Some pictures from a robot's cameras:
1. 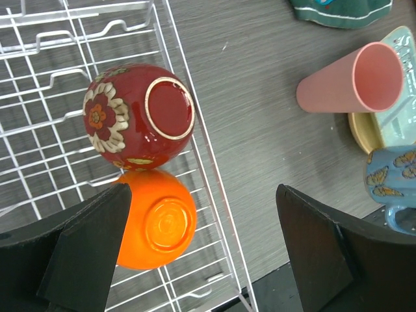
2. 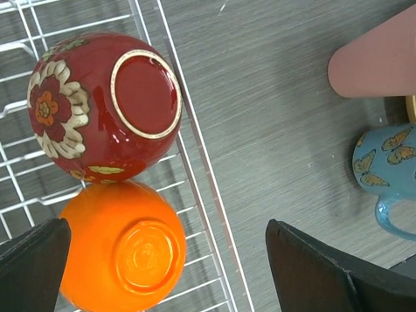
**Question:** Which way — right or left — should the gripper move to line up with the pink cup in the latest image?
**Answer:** Right

